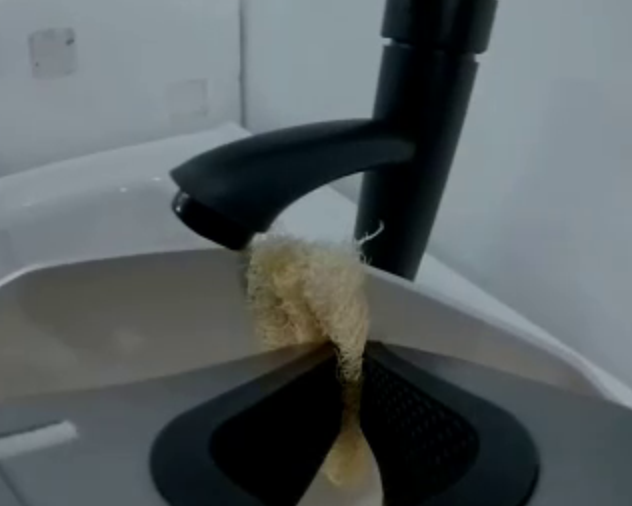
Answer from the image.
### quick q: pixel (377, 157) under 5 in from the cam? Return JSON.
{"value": true}

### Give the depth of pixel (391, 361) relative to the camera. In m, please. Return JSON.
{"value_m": 0.096}

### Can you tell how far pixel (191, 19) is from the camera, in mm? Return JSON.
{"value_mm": 318}

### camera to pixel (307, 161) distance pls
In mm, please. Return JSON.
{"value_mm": 79}

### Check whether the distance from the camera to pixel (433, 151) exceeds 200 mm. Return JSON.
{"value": false}

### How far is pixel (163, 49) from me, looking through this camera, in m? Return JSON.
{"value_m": 0.324}

